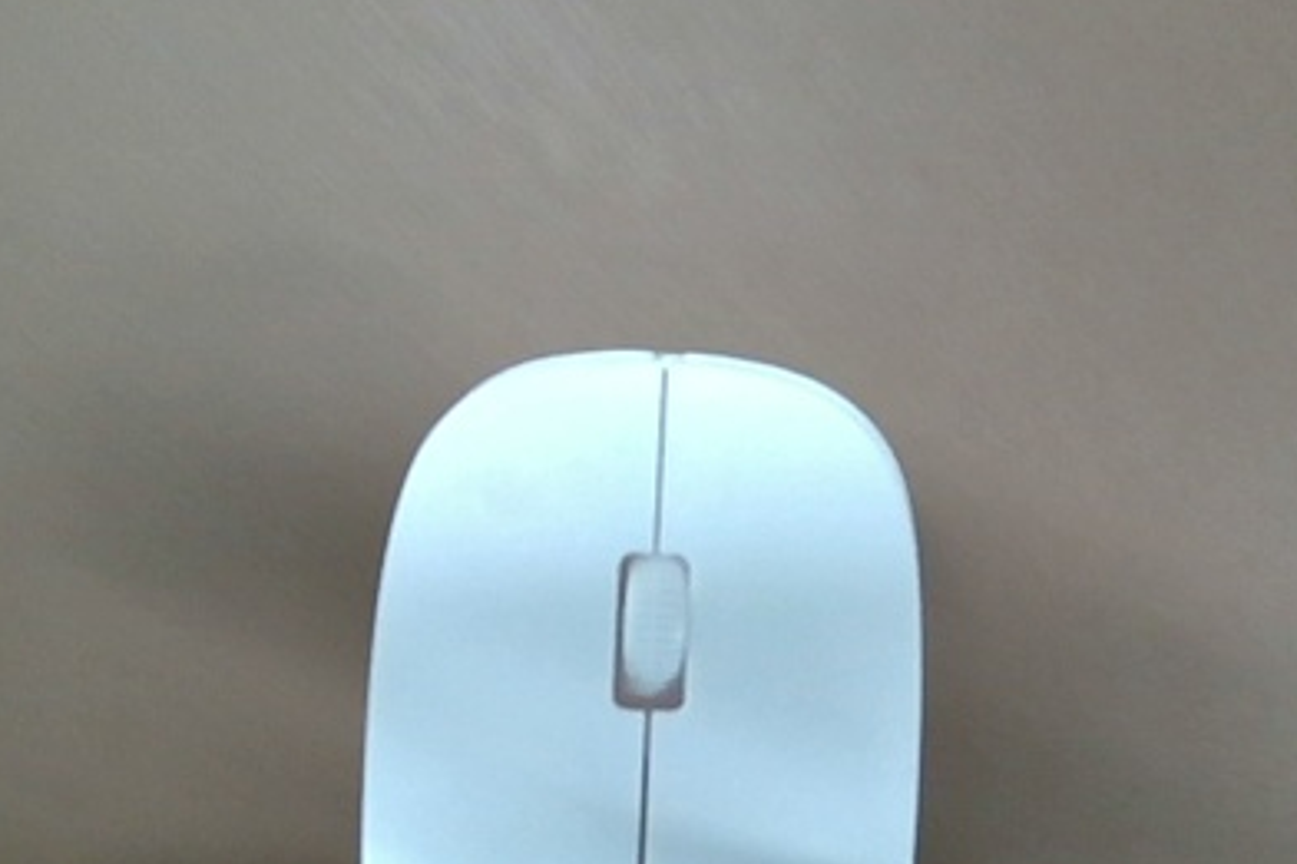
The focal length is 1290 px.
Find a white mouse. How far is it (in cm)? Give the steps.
Location: (646, 746)
Endpoints: (366, 805), (915, 827)
Size in pixels = √((915 − 366)² + (827 − 805)²) = 549 px
Real size ≈ 5.7 cm
Depth = focal length × real size ÷ size in pixels = 1290 × 5.7 ÷ 549 = 13.4 cm
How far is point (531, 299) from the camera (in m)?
0.20
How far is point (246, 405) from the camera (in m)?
0.20
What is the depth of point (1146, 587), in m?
0.22
